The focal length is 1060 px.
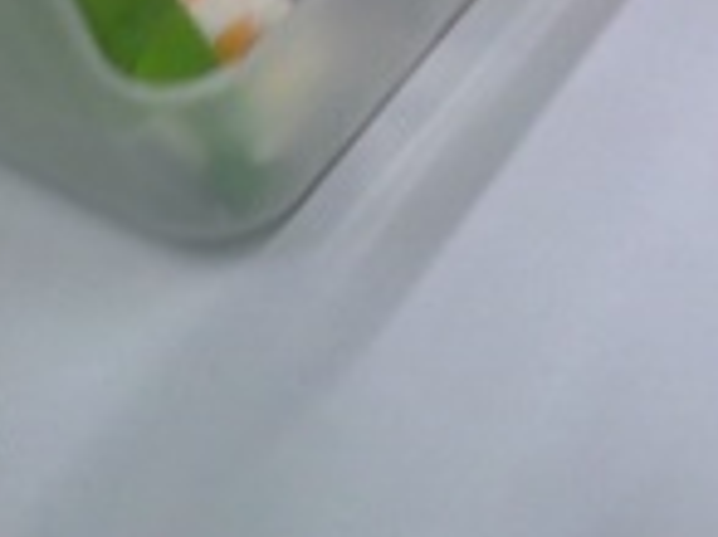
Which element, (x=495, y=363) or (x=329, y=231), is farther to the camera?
(x=329, y=231)

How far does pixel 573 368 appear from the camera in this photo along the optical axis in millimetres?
192

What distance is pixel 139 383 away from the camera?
20.0 centimetres

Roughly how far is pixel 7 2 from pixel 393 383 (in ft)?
0.30

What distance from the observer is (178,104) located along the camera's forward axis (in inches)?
6.83

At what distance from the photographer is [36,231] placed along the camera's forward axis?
8.95 inches

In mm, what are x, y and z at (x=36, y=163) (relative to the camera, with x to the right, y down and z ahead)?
(-69, -22, 225)

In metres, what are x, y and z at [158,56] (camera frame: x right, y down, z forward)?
(-0.034, -0.036, 0.180)

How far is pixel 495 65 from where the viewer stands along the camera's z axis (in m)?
0.24

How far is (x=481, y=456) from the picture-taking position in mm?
183

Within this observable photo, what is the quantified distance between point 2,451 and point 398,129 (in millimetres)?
107

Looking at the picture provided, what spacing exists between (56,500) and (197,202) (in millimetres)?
61

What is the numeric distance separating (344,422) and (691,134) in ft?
0.32

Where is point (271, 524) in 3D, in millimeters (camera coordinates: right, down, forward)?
(-15, 44, 179)

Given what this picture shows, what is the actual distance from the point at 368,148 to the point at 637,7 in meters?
0.07

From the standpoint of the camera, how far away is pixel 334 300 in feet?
0.68

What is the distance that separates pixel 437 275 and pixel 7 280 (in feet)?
0.29

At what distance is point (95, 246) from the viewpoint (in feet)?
0.73

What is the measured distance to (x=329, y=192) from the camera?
225 mm
